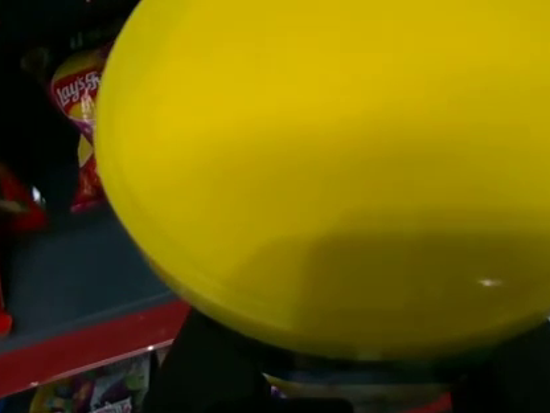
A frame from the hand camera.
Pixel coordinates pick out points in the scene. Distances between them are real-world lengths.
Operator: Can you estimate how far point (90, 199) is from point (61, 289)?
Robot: 12.8 cm
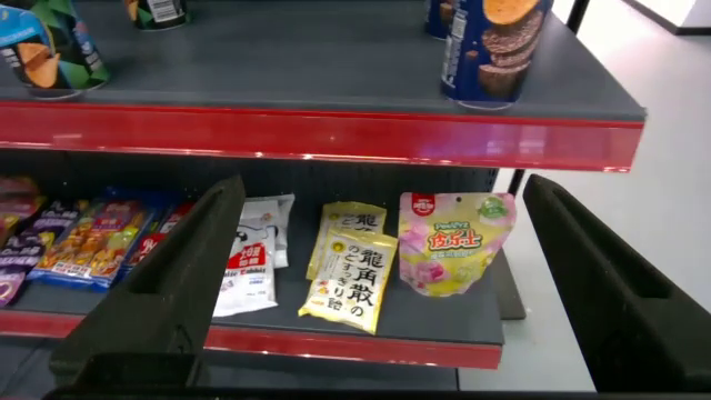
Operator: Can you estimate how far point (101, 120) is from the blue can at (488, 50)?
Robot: 31.5 cm
